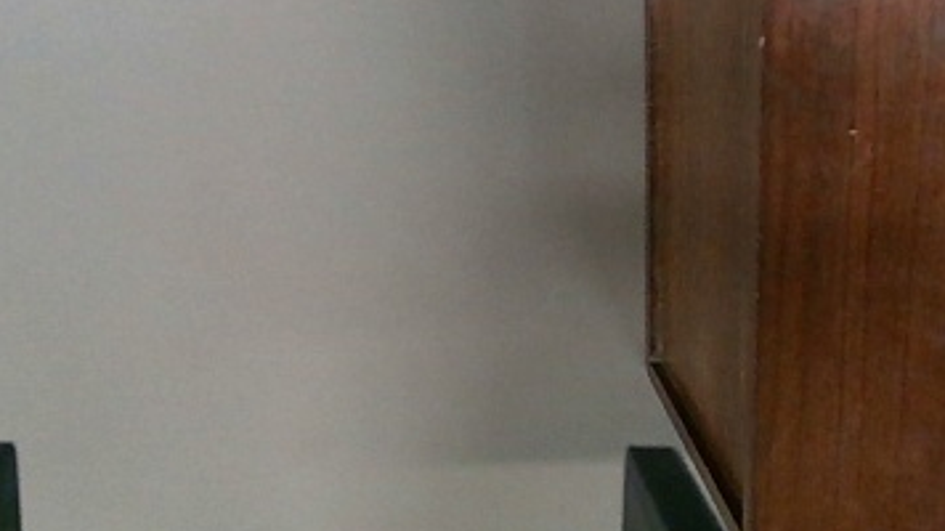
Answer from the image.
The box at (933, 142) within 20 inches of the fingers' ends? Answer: Yes.
